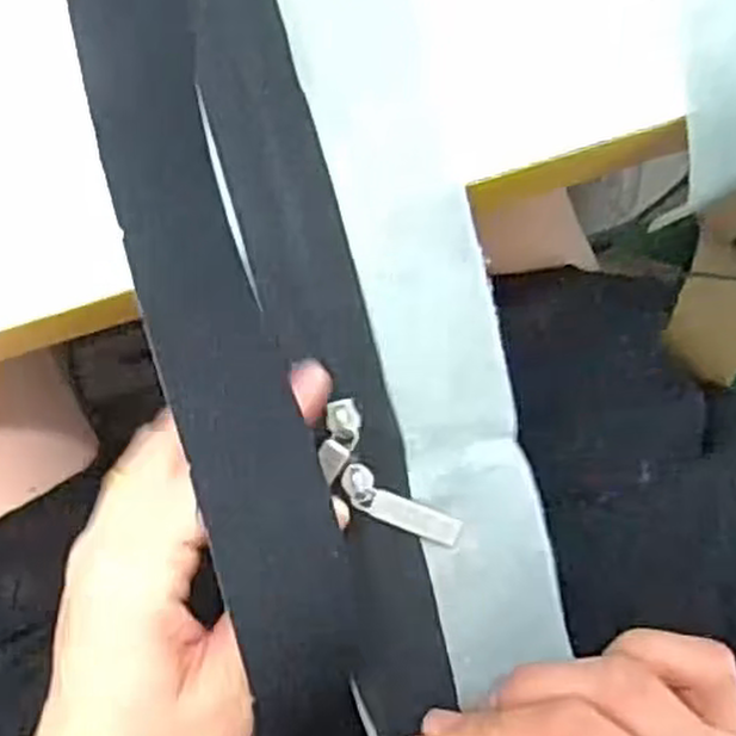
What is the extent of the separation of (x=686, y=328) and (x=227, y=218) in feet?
2.431

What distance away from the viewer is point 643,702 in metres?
0.257

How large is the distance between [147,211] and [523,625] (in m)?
0.183

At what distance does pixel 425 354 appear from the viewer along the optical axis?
29.5cm

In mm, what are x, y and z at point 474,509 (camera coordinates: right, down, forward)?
(32, 48, 302)

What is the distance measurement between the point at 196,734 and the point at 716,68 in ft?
0.808

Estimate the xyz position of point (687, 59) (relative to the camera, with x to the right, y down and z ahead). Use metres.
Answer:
(0.092, -0.091, 0.301)

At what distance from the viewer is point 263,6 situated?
0.967 feet

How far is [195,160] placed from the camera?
0.288 m

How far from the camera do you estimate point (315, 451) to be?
0.952 ft

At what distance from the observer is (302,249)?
0.291m

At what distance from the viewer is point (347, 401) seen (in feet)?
0.948

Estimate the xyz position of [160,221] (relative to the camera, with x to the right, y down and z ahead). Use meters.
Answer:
(-0.065, -0.044, 0.275)

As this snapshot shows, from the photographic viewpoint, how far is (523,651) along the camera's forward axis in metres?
0.307

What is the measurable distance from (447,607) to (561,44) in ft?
0.593

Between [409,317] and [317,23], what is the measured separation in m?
0.098

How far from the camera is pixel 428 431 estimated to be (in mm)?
296

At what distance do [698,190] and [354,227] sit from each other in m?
0.107
